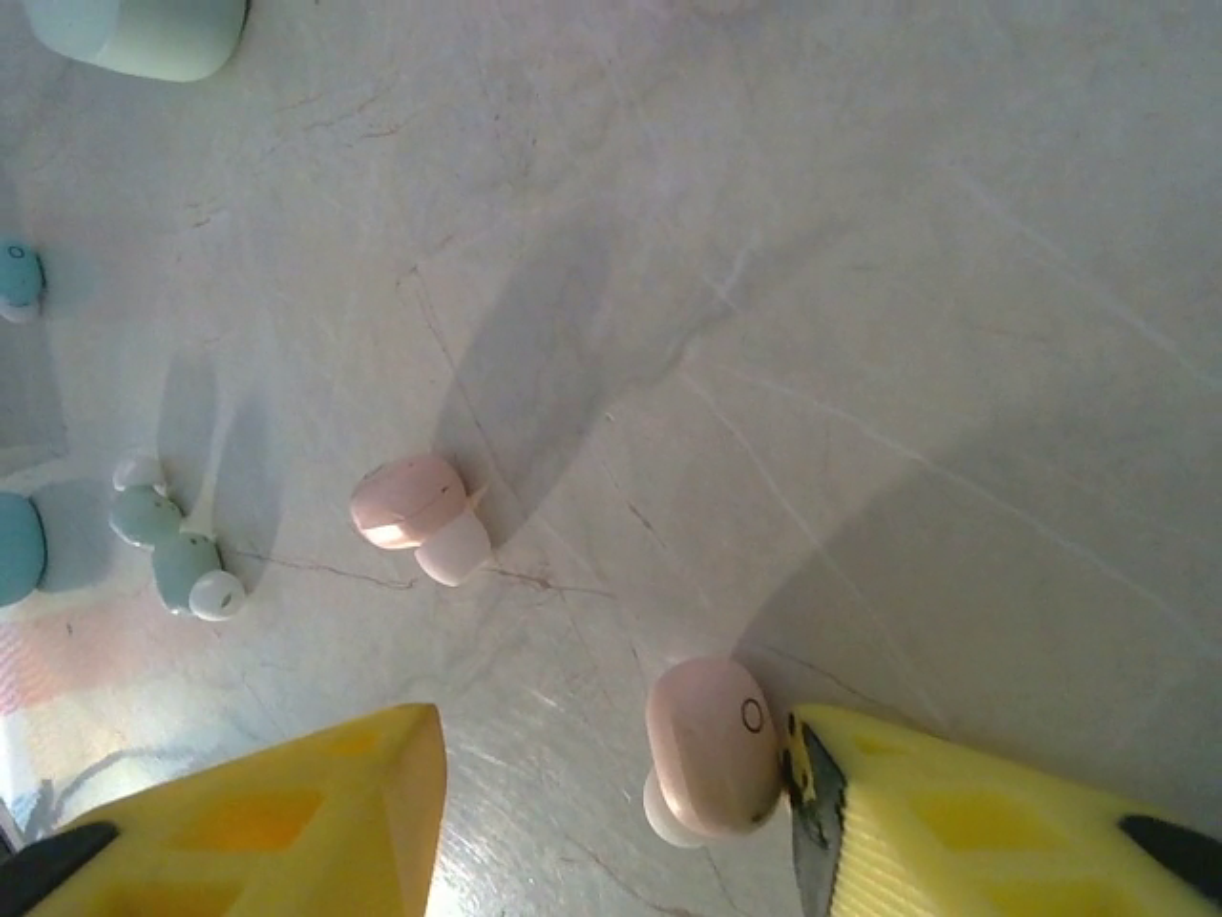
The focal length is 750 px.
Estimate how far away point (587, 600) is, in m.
0.115
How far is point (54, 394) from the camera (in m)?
0.263
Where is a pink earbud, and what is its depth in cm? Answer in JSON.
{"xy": [711, 746], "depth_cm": 9.1}
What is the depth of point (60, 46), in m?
0.153
